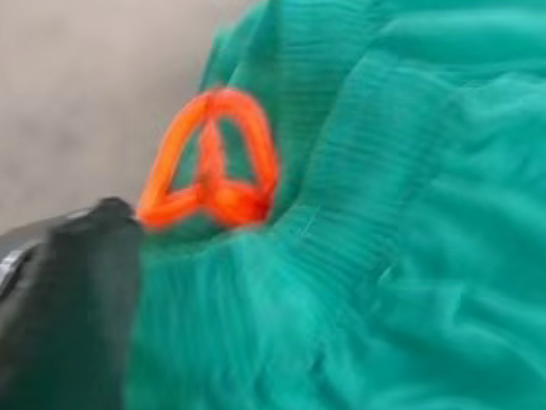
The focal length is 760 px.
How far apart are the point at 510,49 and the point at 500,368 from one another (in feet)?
0.286

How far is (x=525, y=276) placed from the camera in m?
0.160

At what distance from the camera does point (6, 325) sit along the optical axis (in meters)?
0.069

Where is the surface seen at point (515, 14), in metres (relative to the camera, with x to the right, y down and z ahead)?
(0.065, -0.051, 0.195)

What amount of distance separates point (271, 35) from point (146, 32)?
0.066m

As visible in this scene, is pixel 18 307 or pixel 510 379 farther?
pixel 510 379

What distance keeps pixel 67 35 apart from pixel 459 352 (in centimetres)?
17.9

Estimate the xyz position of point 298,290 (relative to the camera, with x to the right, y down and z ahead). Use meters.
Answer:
(0.006, 0.018, 0.160)

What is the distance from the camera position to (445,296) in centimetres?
15.7

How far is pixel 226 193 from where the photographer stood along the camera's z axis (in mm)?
185

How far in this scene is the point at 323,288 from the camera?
0.163 meters

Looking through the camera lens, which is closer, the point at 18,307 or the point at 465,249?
the point at 18,307

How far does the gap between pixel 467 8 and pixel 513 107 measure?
0.138 ft

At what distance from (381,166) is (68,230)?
105 mm

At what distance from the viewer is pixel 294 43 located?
205 mm

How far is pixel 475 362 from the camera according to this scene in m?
0.149

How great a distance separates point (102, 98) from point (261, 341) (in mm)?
126

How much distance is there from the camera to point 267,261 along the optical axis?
0.160 m

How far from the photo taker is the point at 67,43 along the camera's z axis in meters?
0.262

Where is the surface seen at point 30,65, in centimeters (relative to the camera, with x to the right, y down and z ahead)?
(-8.0, -4.7, 25.7)
